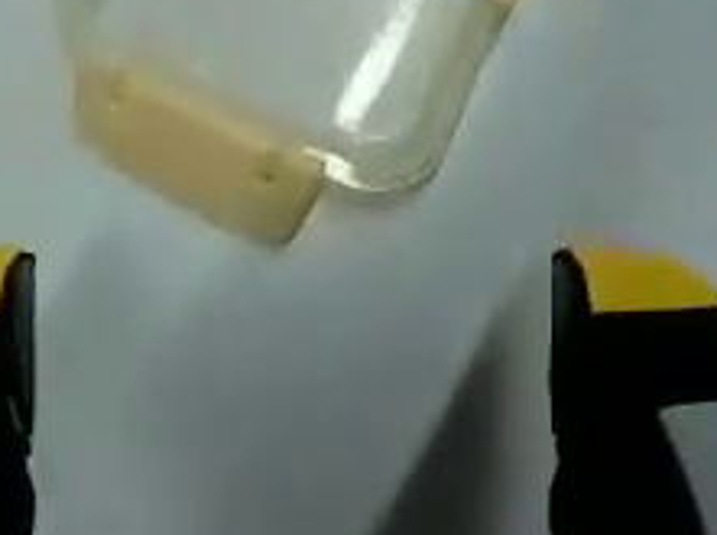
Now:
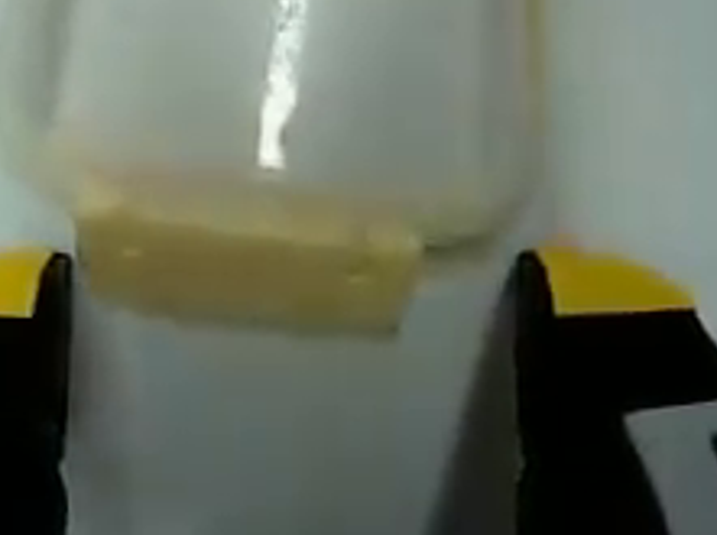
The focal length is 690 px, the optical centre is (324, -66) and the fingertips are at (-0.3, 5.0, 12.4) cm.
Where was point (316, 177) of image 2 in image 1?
[264, 100]
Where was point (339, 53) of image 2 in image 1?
[323, 22]
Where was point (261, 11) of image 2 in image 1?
out of view
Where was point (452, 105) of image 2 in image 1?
[394, 83]
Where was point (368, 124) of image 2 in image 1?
[322, 77]
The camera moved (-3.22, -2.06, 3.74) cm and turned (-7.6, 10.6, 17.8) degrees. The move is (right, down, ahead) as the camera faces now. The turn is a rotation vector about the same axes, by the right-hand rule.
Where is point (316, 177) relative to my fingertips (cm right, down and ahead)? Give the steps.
Match in image 1: (264, 100)
Lens distortion: small
Without the rotation = (264, 100) rotated by (7.6, -10.6, -17.8) degrees = (177, 40)
Parallax in x = 177 - 316 = -139 px
Pixels from centre = 177 - 324 = -147 px
Depth = (focal length · move right - pixels from centre · move ahead) / parallax = (690 · (-3.22) - (-147) · 3.74) / (-139) = (-2221.8 - (-549.78)) / (-139) = -1672.02 / (-139) = 12.0 cm
Right of the camera ≈ -0.1 cm
Down from the camera ≈ 4.4 cm
From the fingertips = (right, down, depth) - fingertips = (-0.1, 4.4, 12.0) - (-0.3, 5.0, 12.4) = (0.2, -0.6, -0.4) cm
Between the fingers? yes
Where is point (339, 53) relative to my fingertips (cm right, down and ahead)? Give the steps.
Match in image 1: (323, 22)
Lens distortion: small
Without the rotation = (323, 22) rotated by (7.6, -10.6, -17.8) degrees = (209, -52)
Parallax in x = 209 - 339 = -130 px
Pixels from centre = 209 - 324 = -115 px
Depth = (focal length · move right - pixels from centre · move ahead) / parallax = (690 · (-3.22) - (-115) · 3.74) / (-130) = (-2221.8 - (-430.1)) / (-130) = -1791.7 / (-130) = 13.8 cm
Right of the camera = (x - centre x) · depth / focal length = (339 - 324) · 13.8 / 690 = 0.3 cm
Down from the camera = (y - centre y) · depth / focal length = (53 - (-66)) · 13.8 / 690 = 2.4 cm
From the fingertips = (right, down, depth) - fingertips = (0.3, 2.4, 13.8) - (-0.3, 5.0, 12.4) = (0.6, -2.6, 1.4) cm
Between the fingers? no
